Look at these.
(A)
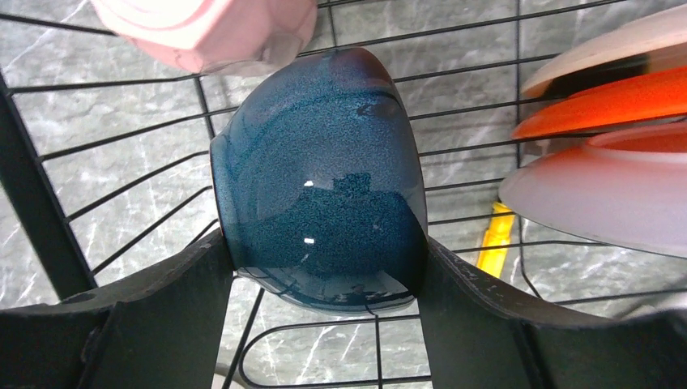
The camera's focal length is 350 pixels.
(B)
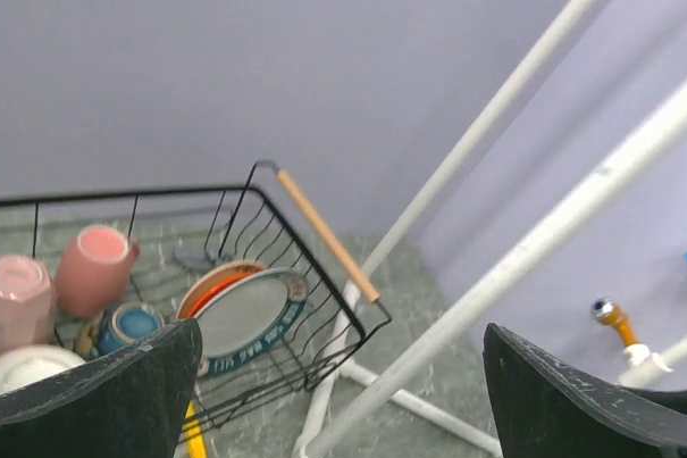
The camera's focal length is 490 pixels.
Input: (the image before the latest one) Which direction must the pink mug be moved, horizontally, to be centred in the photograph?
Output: Right.
